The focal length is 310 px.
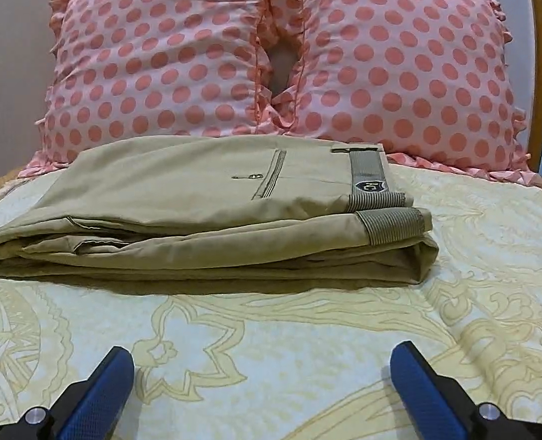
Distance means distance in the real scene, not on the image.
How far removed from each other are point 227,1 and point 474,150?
0.457m

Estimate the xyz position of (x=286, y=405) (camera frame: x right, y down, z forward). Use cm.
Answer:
(0.6, 6.4, 9.4)

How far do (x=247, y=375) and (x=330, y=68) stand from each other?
1.442 feet

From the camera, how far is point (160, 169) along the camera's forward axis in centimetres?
27.6

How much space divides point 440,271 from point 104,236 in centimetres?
18.9

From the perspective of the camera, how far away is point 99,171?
0.917 feet

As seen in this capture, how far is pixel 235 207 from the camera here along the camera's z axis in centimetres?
16.0

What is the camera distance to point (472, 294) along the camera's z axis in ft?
0.448

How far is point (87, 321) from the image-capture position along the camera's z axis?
0.129m

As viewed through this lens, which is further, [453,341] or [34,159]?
[34,159]

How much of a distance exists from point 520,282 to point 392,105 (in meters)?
0.320

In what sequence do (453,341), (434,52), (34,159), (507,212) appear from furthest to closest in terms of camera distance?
(34,159) → (434,52) → (507,212) → (453,341)

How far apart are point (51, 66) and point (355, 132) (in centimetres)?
68.3

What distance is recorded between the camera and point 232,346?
12.0cm

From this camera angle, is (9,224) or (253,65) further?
(253,65)

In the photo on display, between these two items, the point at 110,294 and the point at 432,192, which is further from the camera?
the point at 432,192

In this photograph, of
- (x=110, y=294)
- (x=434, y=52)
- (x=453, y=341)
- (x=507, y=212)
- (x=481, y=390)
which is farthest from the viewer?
(x=434, y=52)

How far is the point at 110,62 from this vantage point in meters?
0.430

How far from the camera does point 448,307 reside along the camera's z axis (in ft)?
0.424

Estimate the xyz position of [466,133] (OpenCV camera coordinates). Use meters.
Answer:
(0.290, -0.140, 0.385)

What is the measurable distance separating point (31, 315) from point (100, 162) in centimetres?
19.8

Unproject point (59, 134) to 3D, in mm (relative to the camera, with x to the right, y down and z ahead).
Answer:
(-378, -171, 454)

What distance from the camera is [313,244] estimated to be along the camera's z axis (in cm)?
14.6
